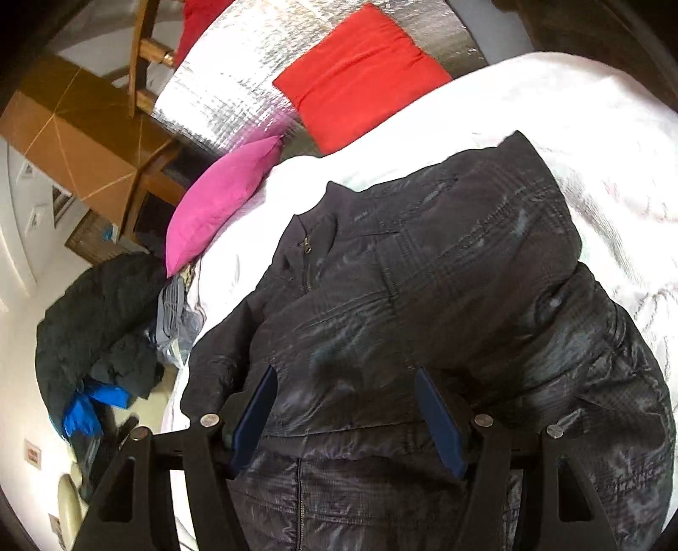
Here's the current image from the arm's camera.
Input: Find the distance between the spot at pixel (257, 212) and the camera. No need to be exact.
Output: 526 millimetres.
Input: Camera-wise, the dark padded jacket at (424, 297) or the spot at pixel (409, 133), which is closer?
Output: The dark padded jacket at (424, 297).
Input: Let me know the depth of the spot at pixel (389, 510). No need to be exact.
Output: 126 millimetres.
